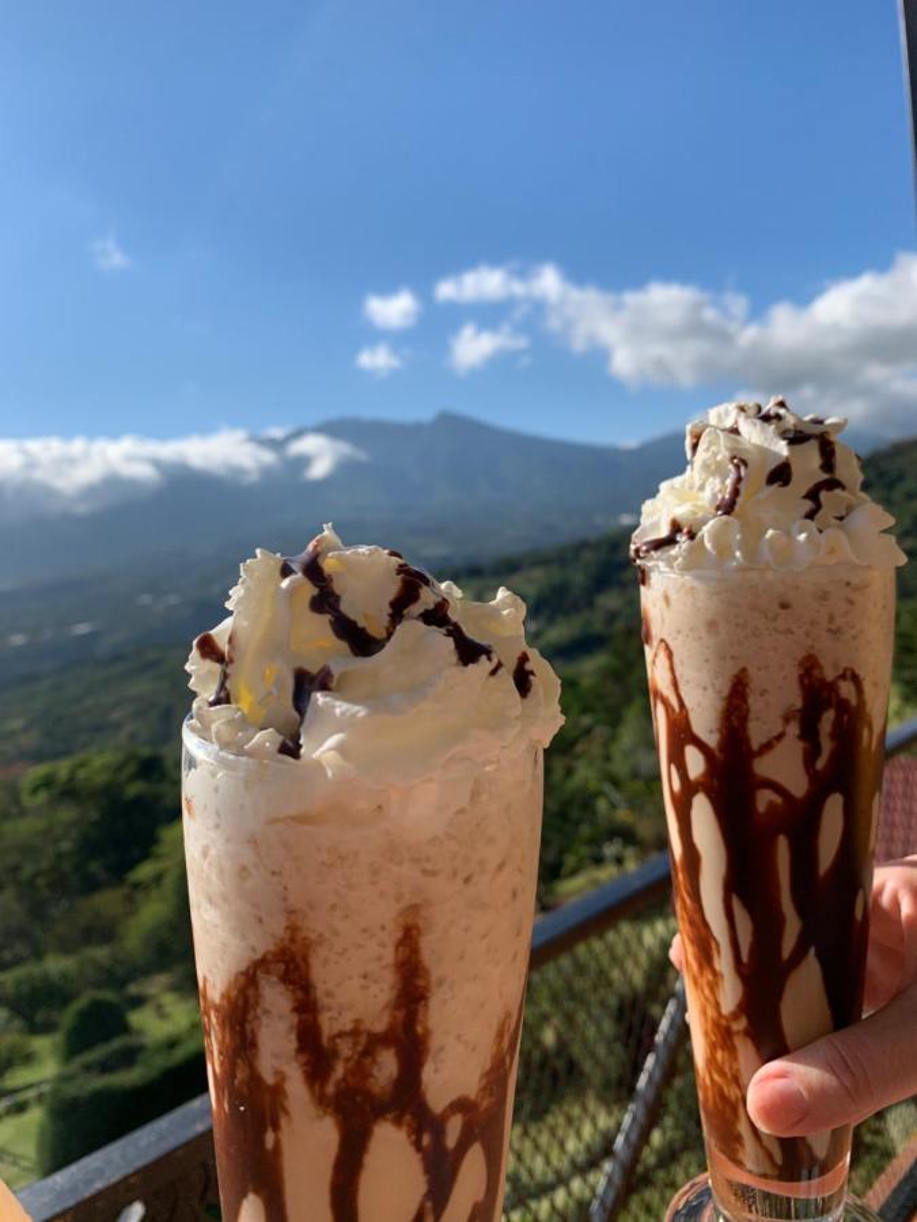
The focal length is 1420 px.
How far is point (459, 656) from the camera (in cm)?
32.4
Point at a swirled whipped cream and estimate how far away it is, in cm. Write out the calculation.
Location: (368, 667)
Edge pixels: (192, 651), (559, 686)
Size in the image = sqrt((559 - 192)^2 + (686 - 651)^2) = 369 px
Real size: about 8.4 cm
Depth = focal length * real size / size in the image = 1420 * 8.4 / 369 = 32.3 cm
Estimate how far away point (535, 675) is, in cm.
33.8
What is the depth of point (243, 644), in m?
0.33
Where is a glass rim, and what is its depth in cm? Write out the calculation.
Location: (765, 570)
Edge pixels: (637, 568), (898, 568)
Size in the image = 898 - 637 = 261 px
Real size: about 7.4 cm
Depth = focal length * real size / size in the image = 1420 * 7.4 / 261 = 40.3 cm
